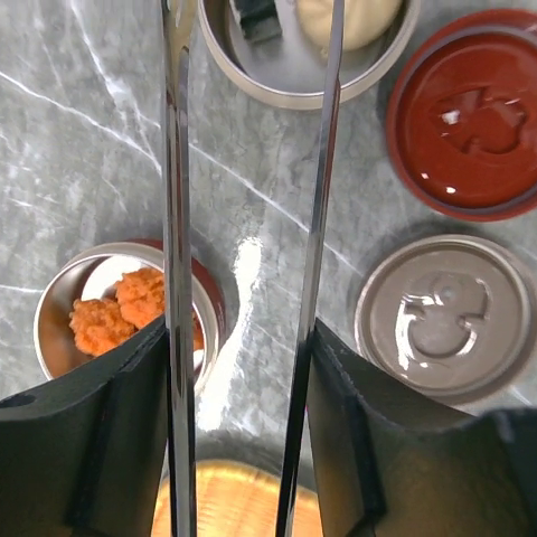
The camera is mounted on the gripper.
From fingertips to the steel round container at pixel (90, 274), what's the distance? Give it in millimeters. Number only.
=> 179
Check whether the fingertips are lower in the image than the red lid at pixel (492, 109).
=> yes
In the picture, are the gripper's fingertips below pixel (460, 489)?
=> no
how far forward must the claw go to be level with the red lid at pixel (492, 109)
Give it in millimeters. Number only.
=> 161
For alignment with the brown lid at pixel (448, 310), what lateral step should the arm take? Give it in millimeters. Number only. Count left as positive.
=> -130
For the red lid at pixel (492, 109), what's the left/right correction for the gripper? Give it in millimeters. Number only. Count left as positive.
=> -144
